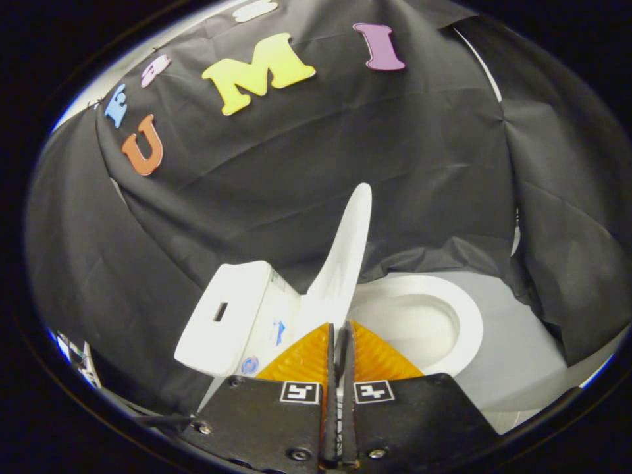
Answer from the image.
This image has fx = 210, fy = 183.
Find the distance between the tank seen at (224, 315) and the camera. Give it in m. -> 0.434 m
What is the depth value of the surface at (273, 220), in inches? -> 40.6 in
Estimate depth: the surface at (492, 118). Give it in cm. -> 43.6 cm
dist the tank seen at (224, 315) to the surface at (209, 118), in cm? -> 86.5 cm
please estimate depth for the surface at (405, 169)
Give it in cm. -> 77.1 cm
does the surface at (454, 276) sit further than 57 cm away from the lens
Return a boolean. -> True
